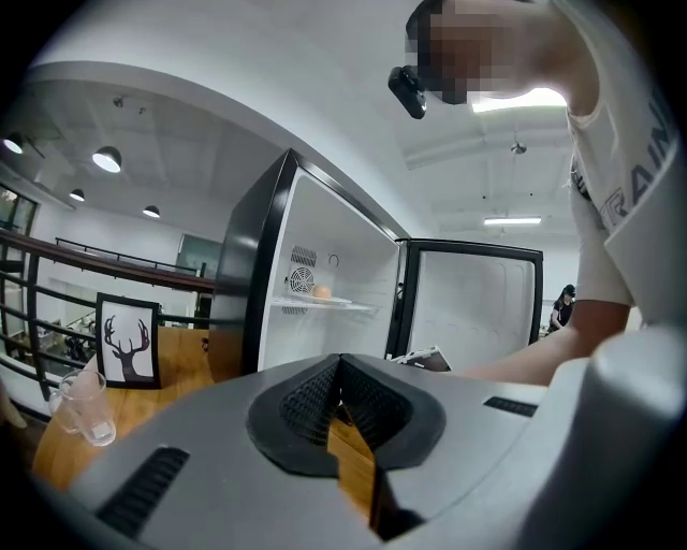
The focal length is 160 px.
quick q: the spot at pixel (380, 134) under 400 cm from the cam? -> Yes.
